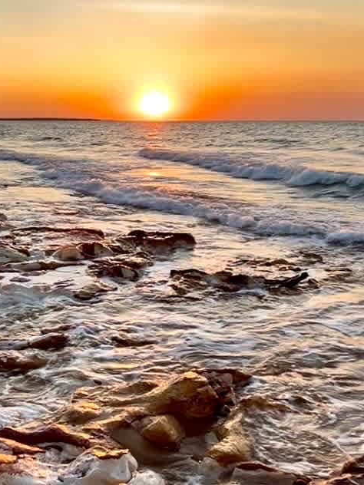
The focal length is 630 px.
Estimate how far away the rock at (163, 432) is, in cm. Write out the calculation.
Edge pixels: (138, 432), (184, 432)
Real size: about 25.4 cm
Apparent size = 184 - 138 = 46 px
Distance = focal length * real size / apparent size = 630 * 25.4 / 46 = 347.9 cm
